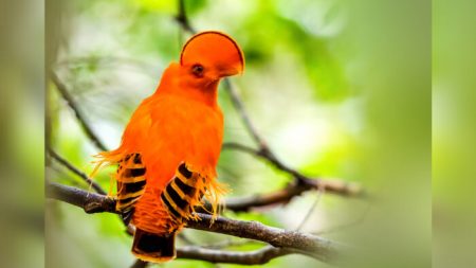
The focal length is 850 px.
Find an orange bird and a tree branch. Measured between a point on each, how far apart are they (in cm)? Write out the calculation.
Orange bird: at (174, 147), depth ~ 97.3 cm
Tree branch: at (212, 226), depth ~ 97.4 cm
Gap in the image plane ~ 9.9 cm
Depth gap = 97.4 - 97.3 = 0.1 cm
Straight-line distance = sqrt(gap in the image plane**2 + depth gap**2) = sqrt(9.9**2 + 0.1**2) = 9.9 cm
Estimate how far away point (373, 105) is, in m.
0.90
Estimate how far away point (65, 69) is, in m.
1.04
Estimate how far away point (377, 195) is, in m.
0.90
